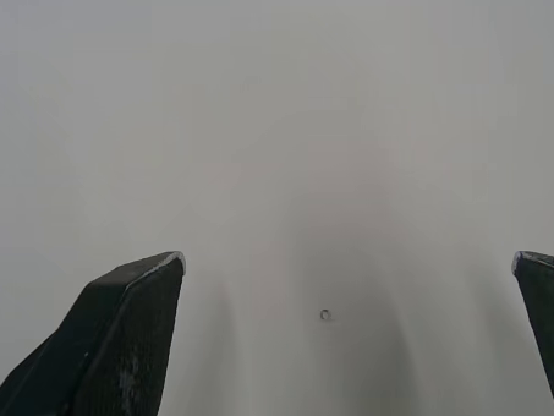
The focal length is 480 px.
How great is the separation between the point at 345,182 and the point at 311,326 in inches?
1.86

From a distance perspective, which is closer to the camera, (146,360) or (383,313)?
(146,360)

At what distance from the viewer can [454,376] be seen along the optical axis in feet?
0.408

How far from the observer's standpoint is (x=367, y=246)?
0.472ft

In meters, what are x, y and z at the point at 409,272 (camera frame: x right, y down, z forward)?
(0.039, 0.019, 0.140)

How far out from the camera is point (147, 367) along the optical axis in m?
0.077

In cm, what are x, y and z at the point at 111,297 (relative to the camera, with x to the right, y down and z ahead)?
(-2.4, 1.3, 7.1)

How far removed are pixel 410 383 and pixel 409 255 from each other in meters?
0.037

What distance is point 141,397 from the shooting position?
7.4cm

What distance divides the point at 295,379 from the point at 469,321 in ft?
0.167

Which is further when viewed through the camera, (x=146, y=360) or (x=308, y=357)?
(x=308, y=357)

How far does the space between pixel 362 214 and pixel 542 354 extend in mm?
72

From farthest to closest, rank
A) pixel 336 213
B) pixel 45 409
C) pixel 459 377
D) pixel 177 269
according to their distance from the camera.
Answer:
pixel 336 213 > pixel 459 377 > pixel 177 269 > pixel 45 409

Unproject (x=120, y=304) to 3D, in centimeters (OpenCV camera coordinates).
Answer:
(-2.2, 1.4, 7.0)

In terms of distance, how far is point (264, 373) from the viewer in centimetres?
12.8

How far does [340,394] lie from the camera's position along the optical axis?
4.92 inches

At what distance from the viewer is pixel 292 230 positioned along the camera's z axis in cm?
14.7

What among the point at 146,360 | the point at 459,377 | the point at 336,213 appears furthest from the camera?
the point at 336,213

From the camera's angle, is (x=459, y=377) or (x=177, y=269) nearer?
(x=177, y=269)

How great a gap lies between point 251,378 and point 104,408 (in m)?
0.069

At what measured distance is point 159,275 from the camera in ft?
0.278

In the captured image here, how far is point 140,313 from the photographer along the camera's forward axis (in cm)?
7.5
